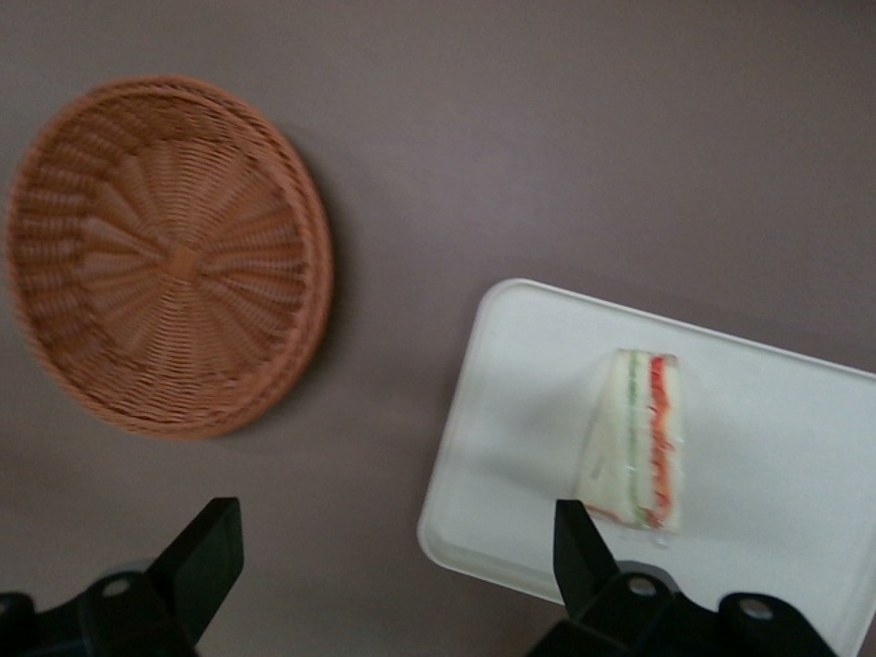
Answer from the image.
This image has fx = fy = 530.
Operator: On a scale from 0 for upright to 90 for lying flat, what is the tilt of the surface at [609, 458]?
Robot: 7°
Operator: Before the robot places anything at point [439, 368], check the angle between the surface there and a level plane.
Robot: 0°
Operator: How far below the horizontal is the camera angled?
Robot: 80°
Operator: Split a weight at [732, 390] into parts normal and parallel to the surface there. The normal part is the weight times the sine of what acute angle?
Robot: 90°
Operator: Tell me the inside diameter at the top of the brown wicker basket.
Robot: 27 cm
